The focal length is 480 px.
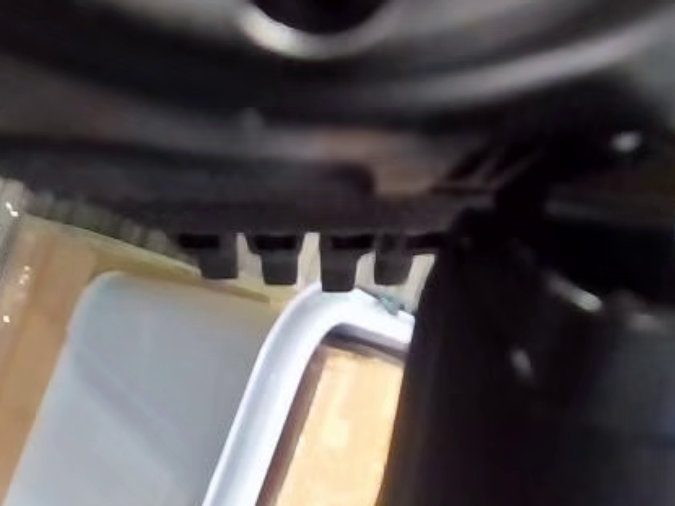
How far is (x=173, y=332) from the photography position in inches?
15.40

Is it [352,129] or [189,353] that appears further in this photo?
[189,353]

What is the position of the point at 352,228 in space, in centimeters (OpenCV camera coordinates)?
(0.2, -0.3, 7.3)

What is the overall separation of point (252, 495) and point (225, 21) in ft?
1.042

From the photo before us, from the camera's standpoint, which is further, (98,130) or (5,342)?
(5,342)

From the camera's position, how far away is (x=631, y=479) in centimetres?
4.1

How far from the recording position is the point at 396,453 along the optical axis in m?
0.059

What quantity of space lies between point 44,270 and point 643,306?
0.658 m

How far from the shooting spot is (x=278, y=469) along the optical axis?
320 mm

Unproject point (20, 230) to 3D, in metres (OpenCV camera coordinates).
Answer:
(-0.419, -0.029, 0.637)

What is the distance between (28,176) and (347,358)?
320mm

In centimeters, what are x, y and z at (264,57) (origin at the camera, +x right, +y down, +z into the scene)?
(-0.6, -1.7, 4.4)

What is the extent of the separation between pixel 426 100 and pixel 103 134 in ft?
0.100

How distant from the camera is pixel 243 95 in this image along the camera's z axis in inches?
1.79

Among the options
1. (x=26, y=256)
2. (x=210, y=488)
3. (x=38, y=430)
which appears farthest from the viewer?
(x=26, y=256)

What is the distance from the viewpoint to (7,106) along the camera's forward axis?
45 mm

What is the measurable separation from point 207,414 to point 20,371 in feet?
1.236

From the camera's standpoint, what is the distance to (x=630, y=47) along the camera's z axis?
0.143ft

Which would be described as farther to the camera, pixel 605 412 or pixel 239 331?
pixel 239 331

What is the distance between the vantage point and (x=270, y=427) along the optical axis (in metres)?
0.303

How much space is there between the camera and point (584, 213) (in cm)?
4.9

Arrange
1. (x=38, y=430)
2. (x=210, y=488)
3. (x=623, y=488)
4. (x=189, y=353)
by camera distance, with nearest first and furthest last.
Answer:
(x=623, y=488) → (x=210, y=488) → (x=189, y=353) → (x=38, y=430)
